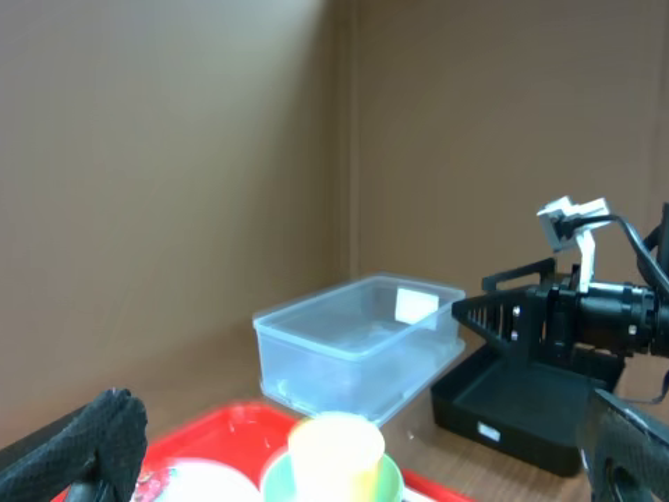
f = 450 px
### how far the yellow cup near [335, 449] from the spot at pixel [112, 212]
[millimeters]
Around 489 millimeters.

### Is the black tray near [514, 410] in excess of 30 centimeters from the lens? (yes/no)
Yes.

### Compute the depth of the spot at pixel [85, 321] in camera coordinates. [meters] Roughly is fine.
Around 0.66 meters.

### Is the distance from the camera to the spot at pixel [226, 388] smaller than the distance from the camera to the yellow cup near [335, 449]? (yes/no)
No.

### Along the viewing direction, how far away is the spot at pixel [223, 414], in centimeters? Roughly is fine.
Around 54 centimeters.

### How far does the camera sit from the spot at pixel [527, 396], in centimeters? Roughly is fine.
Around 60 centimeters.

